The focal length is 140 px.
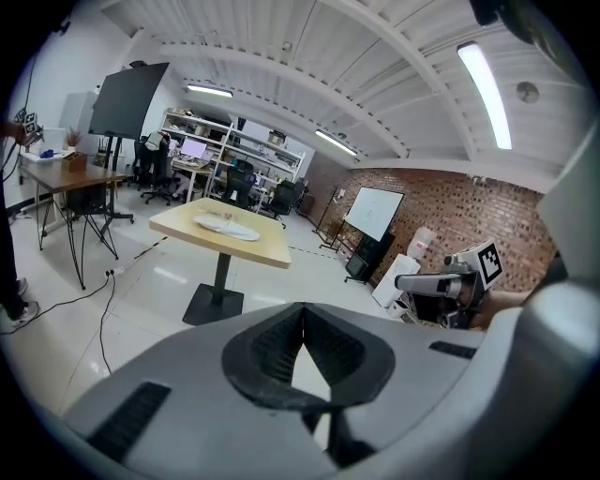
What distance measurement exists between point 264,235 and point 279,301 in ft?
2.825

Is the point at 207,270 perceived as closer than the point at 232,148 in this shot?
Yes

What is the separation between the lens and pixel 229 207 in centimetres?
92.8

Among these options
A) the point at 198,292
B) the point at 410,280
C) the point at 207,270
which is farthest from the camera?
the point at 207,270

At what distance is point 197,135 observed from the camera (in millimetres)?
2624

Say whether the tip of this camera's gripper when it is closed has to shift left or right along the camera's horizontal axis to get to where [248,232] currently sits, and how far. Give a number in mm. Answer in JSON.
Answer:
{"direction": "left", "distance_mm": 252}

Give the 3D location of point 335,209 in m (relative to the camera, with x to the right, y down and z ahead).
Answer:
(1.106, -0.854, 4.491)

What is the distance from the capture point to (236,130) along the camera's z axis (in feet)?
8.817

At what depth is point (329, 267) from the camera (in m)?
2.495

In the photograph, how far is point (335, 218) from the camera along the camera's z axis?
14.201 feet

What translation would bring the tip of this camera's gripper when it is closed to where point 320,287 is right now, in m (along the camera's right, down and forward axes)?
(0.244, 0.634, 1.693)

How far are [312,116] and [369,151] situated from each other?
1834 mm

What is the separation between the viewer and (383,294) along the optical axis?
191.2 cm

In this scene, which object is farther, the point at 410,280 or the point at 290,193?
the point at 290,193

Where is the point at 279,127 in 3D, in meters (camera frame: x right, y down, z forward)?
(-0.579, -2.955, 3.264)

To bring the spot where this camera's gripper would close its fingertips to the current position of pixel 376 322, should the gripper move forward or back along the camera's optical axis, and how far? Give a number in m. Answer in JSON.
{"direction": "back", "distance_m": 0.043}

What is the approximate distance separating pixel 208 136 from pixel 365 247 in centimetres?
481.1

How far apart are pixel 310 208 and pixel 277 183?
306.2 cm

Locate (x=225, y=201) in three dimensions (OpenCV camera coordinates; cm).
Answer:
(-127.4, -58.3, 218.0)

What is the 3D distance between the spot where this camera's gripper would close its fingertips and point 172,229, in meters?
0.572

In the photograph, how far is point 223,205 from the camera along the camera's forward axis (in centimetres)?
91.4

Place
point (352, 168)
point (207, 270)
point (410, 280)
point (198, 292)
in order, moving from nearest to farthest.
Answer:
point (410, 280)
point (198, 292)
point (207, 270)
point (352, 168)

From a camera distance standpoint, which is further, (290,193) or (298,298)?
(290,193)

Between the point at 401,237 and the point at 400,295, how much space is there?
3.297ft

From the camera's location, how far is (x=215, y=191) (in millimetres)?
3222

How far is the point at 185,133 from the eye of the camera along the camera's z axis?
7.605 feet

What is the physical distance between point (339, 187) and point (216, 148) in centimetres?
386.3
